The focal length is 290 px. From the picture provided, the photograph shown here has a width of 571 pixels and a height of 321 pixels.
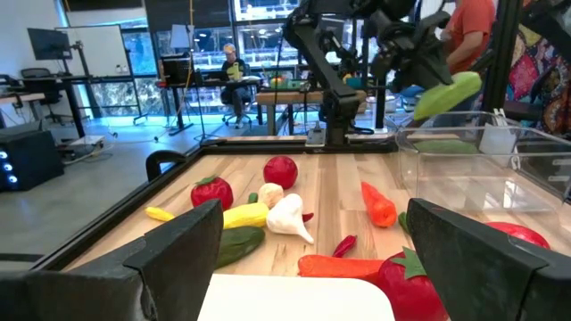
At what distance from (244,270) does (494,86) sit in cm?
71.9

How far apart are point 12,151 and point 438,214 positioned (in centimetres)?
372.7

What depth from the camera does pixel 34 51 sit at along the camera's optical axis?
9.871 ft

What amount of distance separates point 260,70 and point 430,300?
4103 millimetres

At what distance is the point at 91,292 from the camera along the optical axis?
47 mm

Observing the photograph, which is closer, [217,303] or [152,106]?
[217,303]

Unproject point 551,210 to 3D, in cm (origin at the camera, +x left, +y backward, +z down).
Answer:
(-40.2, -43.7, 7.2)

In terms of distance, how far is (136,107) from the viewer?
4.46 metres

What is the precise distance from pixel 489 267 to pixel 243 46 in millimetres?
4292

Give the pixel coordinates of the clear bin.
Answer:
[483,169]

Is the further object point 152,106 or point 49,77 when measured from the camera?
point 152,106

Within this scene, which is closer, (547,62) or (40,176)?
(547,62)

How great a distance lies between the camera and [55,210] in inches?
94.22

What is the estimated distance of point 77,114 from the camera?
370.3 cm

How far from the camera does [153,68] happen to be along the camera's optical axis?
14.065 ft

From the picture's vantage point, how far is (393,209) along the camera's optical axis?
0.42 m

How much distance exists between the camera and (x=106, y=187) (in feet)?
9.16

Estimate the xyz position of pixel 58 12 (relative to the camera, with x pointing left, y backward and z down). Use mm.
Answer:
(3362, -4187, -2205)
